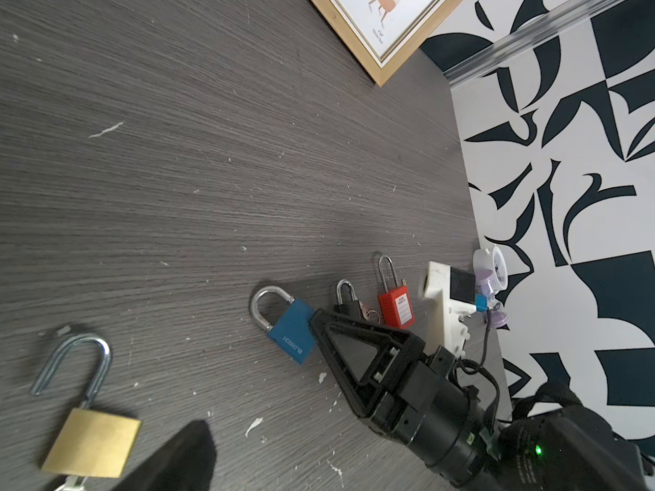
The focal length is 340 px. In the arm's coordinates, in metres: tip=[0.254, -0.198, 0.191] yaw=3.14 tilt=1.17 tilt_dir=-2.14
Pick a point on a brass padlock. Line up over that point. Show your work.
Brass padlock: pixel (91, 443)
Going straight down, the gripper lands at: (130, 429)
Offset right in the picture ≈ -0.016 m
Offset up in the picture ≈ -0.005 m
Picture right, in the arm's axes = (cos(yaw), sin(yaw)) = (cos(3.14), sin(3.14)) = (-1.000, 0.002)
Picture up, in the arm's axes = (-sin(yaw), cos(yaw)) = (-0.002, -1.000)
Move = offset right × picture right + offset up × picture up = -0.016 × (-1.000, 0.002) + (-0.005) × (-0.002, -1.000) = (0.016, 0.005) m
New position = tip + move = (0.254, -0.198) + (0.016, 0.005) = (0.270, -0.193) m
Distance to move = √(0.016² + 0.005²) = 0.017 m
Lined up already (within 0.02 m)? 0.017 < 0.02, so yes
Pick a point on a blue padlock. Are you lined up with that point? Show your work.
Blue padlock: pixel (291, 331)
Going straight down, the gripper lands at: (130, 429)
Offset right in the picture ≈ 0.100 m
Offset up in the picture ≈ 0.065 m
Picture right, in the arm's axes = (cos(yaw), sin(yaw)) = (cos(3.14), sin(3.14)) = (-1.000, 0.002)
Picture up, in the arm's axes = (-sin(yaw), cos(yaw)) = (-0.002, -1.000)
Move = offset right × picture right + offset up × picture up = 0.100 × (-1.000, 0.002) + 0.065 × (-0.002, -1.000) = (-0.100, -0.065) m
New position = tip + move = (0.254, -0.198) + (-0.100, -0.065) = (0.154, -0.263) m
Distance to move = √((-0.100)² + (-0.065)²) = 0.119 m
Lined up (within 0.02 m)? 0.119 ≥ 0.02, so no
